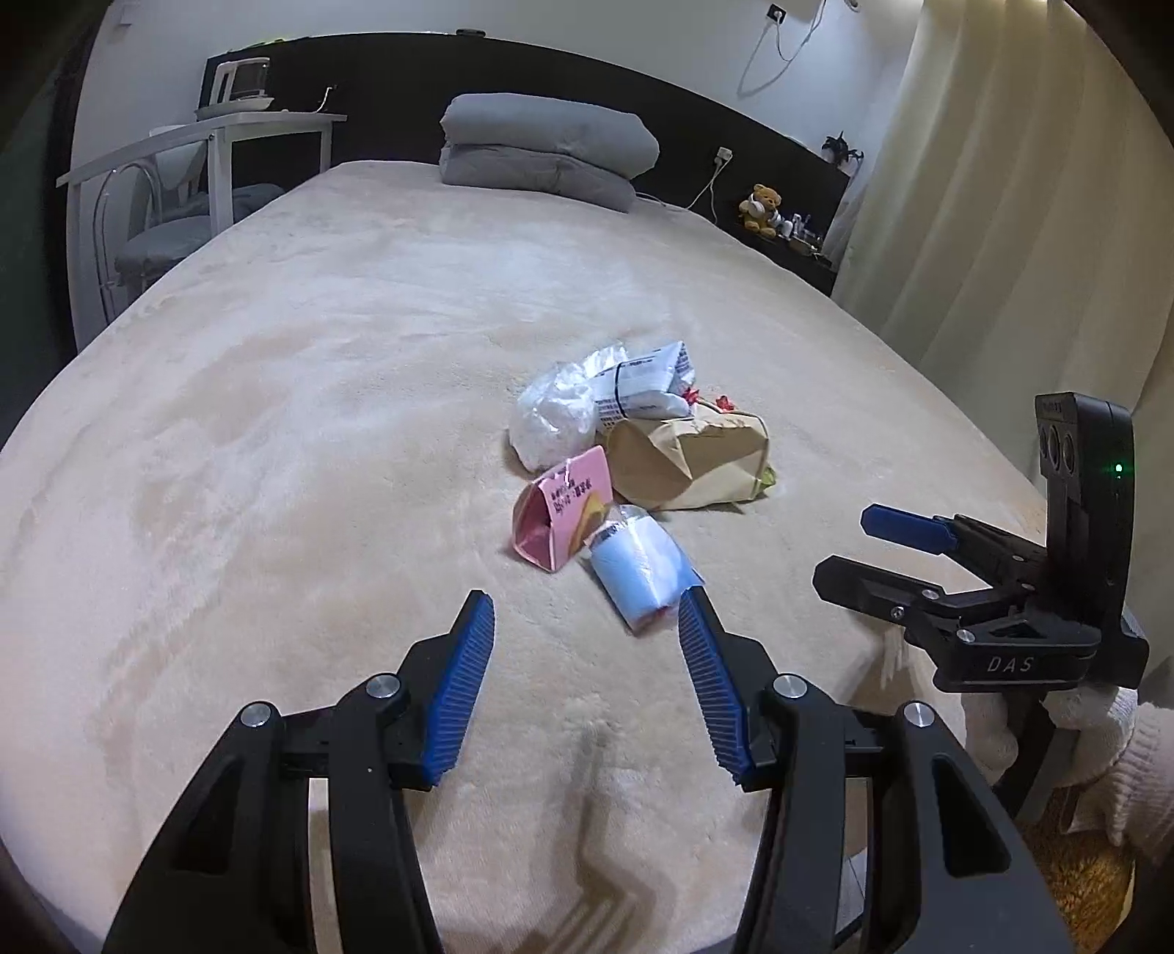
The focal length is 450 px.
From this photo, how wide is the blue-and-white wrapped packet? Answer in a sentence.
The estimated width of the blue-and-white wrapped packet is 40mm.
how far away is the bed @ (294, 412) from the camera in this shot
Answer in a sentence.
From where the picture was taken, the bed is about 227mm away.
